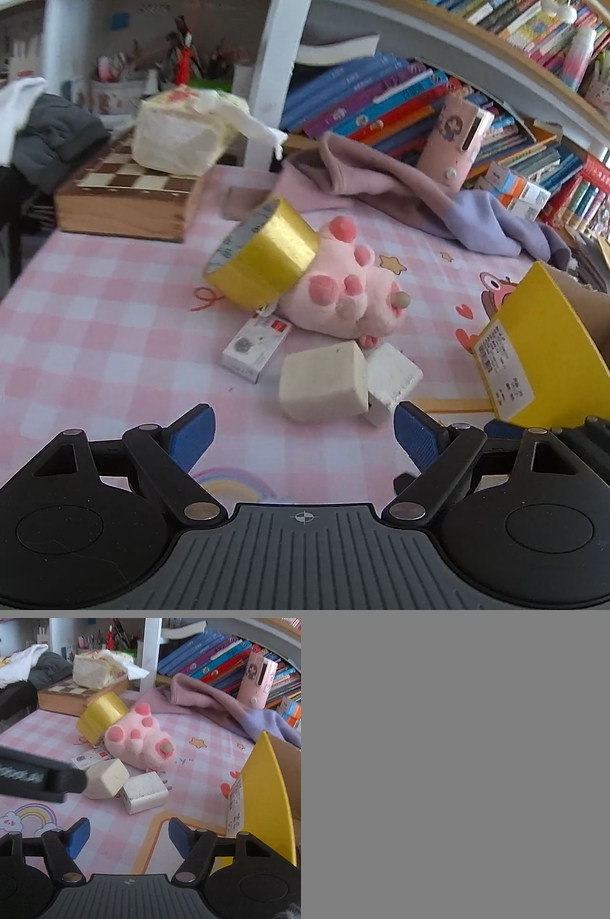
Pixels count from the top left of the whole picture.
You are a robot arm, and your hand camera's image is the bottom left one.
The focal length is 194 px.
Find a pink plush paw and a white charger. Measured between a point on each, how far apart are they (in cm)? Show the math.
Pink plush paw: at (140, 741), depth ≈ 25.4 cm
White charger: at (144, 792), depth ≈ 23.1 cm
Gap in the image plane ≈ 6.5 cm
Depth gap = 25.4 − 23.1 = 2.3 cm
Total distance = √(gap in the image plane² + depth gap²) = √(6.5² + 2.3²) = 6.9 cm
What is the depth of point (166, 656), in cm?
51.8
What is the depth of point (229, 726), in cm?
40.9
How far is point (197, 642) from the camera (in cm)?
44.3
